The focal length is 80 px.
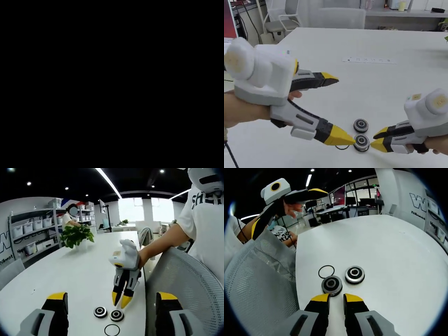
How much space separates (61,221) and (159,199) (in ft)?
19.514

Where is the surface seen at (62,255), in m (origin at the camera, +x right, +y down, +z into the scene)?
(-0.551, 0.038, 0.829)

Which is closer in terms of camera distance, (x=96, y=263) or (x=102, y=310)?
(x=102, y=310)

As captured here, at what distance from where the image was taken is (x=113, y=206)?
17.222 feet

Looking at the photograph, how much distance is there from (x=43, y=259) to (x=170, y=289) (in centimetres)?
126.3

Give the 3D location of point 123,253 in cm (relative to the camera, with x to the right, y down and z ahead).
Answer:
(3.0, 0.4, 21.3)

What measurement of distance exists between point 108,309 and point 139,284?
171 mm

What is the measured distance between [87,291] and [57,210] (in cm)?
300.3

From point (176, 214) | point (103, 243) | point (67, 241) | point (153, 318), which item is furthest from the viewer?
point (176, 214)

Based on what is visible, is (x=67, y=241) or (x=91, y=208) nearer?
(x=67, y=241)

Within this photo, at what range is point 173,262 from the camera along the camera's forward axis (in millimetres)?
219

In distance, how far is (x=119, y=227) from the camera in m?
3.644

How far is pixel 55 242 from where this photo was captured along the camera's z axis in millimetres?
2373

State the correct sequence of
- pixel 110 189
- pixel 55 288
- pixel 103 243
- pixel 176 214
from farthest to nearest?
pixel 176 214
pixel 110 189
pixel 103 243
pixel 55 288

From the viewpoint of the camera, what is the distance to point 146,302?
265 mm

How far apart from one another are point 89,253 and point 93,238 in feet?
2.673

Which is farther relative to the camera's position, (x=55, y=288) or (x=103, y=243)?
(x=103, y=243)

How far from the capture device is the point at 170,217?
4601 millimetres

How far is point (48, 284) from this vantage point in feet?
1.238

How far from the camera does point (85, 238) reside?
0.857m

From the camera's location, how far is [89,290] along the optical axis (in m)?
0.337

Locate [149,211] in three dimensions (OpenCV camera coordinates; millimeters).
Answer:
(2513, -2765, 4897)

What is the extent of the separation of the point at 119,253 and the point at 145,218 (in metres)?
5.828
